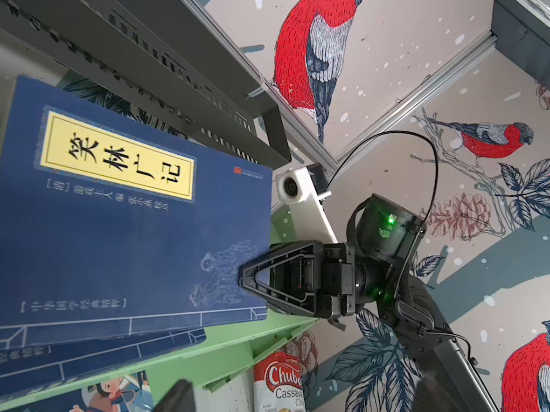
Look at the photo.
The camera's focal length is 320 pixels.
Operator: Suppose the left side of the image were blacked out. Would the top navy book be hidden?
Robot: yes
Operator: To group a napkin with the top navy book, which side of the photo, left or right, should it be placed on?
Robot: left
